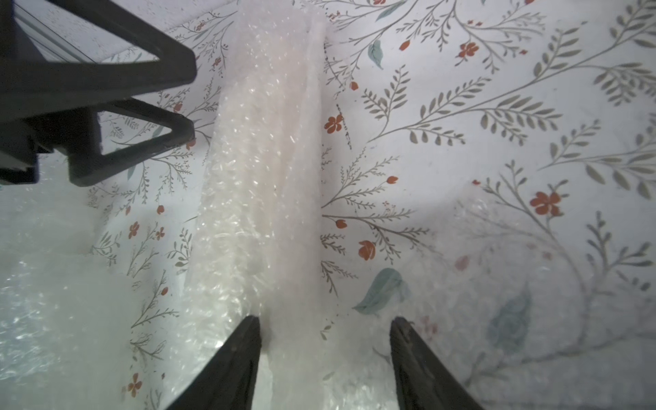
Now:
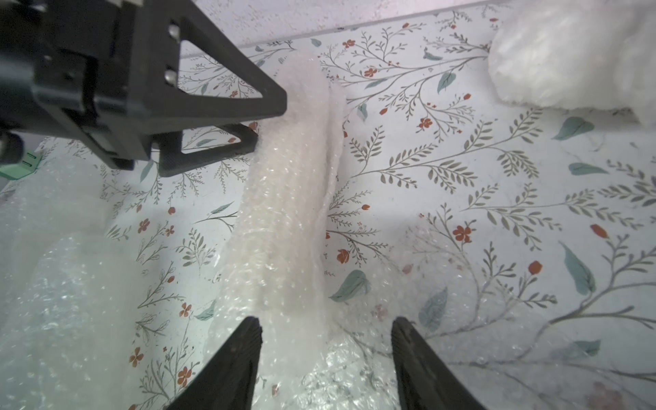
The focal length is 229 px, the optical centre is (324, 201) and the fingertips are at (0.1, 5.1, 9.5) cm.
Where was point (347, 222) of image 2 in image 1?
[369, 204]
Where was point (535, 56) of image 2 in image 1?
out of view
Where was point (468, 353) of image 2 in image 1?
[573, 388]
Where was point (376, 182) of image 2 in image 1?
[404, 143]
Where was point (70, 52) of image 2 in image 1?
out of view
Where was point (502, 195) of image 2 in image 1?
[609, 136]
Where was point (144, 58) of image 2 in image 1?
out of view
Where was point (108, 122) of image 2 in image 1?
out of view
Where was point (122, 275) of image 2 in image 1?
[99, 297]
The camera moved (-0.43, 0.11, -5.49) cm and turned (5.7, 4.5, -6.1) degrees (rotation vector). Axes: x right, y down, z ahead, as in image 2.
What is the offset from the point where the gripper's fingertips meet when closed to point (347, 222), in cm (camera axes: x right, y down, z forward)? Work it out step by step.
In image 1: (369, 204)
Lens distortion: small
Corrected for the turn = (369, 204) rotated by (-5.7, -4.5, 6.1) degrees = (349, 230)
Disparity in y = 230 − 222 = 8 px, too small to triangulate
Depth by eye ≈ 21.3 cm
Right of the camera = (x − centre x) × depth / focal length = (347 − 324) × 21.3 / 229 = 2.1 cm
Down from the camera = (y − centre y) × depth / focal length = (222 − 201) × 21.3 / 229 = 2.0 cm
From the fingertips = (right, down, depth) − fingertips = (2.1, 2.0, 21.3) − (0.1, 5.1, 9.5) = (2.0, -3.1, 11.8) cm
Would the fingertips close on that exact spot? no
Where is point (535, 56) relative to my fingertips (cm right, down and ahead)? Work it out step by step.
In image 1: out of view, so can't triangulate
Depth by eye ≈ 16.7 cm
Right of the camera ≈ 15.4 cm
Down from the camera ≈ -9.9 cm
From the fingertips = (right, down, depth) − fingertips = (15.4, -9.9, 16.7) − (0.1, 5.1, 9.5) = (15.3, -15.0, 7.2) cm
Would the fingertips close on that exact spot? no
